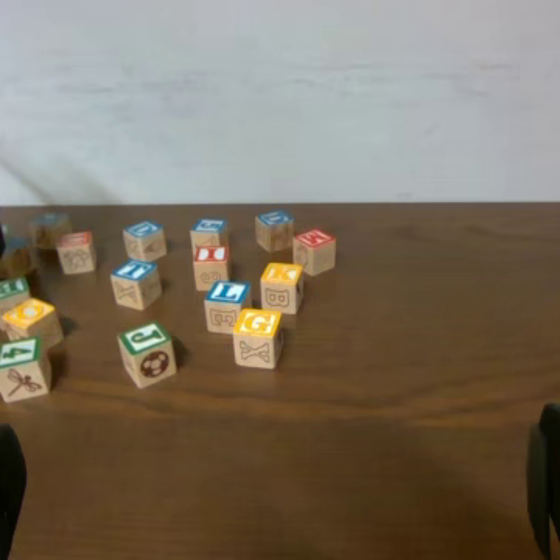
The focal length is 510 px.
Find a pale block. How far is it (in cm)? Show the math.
Pixel: (143, 343)
Edges: (138, 327), (158, 381)
Size in the image = √((158 - 138)² + (381 - 327)²) = 58 px
True size ≈ 4.0 cm
Distance from the camera = focal length · true size / size in the image = 510 · 4.0 / 58 = 35.2 cm
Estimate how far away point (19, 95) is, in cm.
58.1
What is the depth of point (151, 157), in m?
0.607
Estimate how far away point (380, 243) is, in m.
0.517
